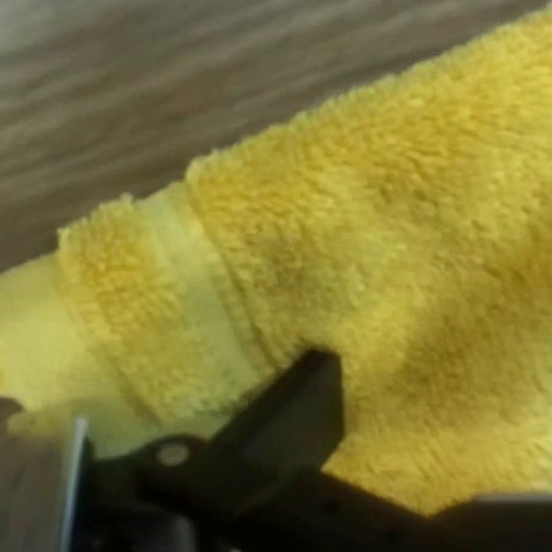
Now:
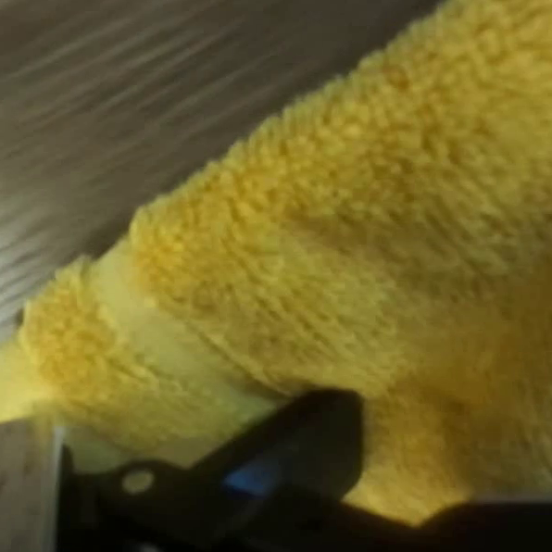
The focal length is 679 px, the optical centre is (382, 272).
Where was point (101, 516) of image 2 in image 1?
on the gripper
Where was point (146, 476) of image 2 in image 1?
on the gripper
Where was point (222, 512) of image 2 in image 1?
on the gripper
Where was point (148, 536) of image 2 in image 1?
on the gripper
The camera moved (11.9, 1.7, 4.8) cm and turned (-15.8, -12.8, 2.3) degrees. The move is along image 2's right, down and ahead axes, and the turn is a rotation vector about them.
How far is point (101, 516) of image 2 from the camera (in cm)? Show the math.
Same point in image 1: it moves with the camera, so can't triangulate
Estimated depth ≈ 9.3 cm
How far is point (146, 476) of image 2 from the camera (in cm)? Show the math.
Same point in image 1: it moves with the camera, so can't triangulate
Estimated depth ≈ 9.9 cm
